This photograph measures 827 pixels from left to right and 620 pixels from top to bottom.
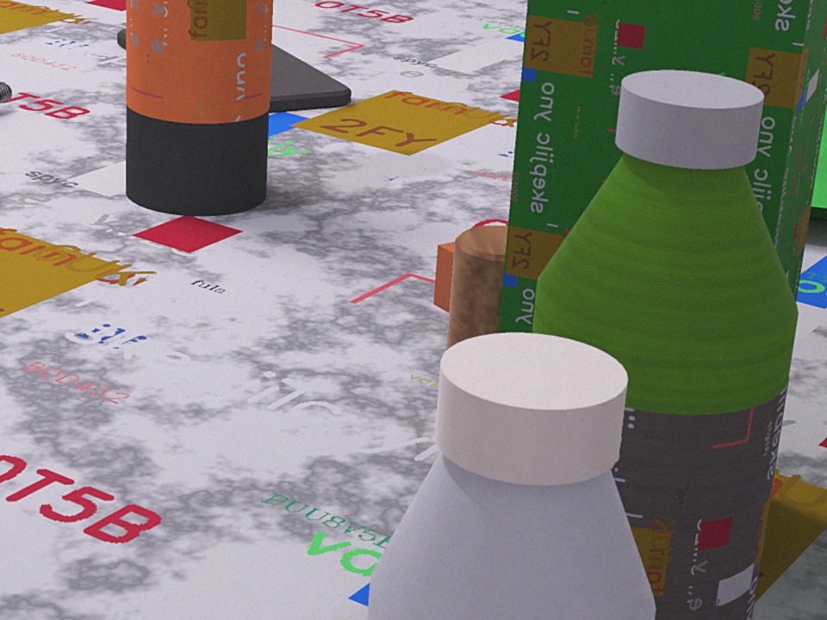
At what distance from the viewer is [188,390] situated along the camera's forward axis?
0.595m

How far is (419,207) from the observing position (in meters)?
0.781

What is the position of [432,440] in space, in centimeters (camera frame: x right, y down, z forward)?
(0.6, 4.1, 57.2)

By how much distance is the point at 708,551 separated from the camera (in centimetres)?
39.6

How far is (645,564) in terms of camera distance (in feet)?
1.295

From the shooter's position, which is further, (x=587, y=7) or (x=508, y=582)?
(x=587, y=7)

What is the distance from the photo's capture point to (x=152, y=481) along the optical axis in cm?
53.5

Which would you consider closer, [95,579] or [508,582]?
[508,582]

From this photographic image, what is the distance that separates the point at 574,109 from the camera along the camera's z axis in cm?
46.1

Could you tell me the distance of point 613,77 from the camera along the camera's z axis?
455 millimetres

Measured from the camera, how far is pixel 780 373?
1.284ft

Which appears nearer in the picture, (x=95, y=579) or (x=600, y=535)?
(x=600, y=535)

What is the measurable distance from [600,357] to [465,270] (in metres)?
0.247

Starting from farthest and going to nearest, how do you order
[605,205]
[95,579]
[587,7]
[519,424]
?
[95,579] > [587,7] > [605,205] > [519,424]

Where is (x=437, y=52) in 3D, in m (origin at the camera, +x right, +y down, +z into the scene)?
(0.014, -0.147, 1.038)

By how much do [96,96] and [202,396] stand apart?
35.7cm

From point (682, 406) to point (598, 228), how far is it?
4.2 centimetres

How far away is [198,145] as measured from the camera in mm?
742

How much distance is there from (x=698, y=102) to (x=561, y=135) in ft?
0.306

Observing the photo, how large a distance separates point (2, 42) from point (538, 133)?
0.598 m

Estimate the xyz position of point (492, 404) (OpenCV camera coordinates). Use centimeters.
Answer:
(1.2, 1.4, 27.8)

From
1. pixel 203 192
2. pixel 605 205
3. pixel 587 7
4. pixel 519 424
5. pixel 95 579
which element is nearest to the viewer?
pixel 519 424

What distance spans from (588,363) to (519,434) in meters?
0.022
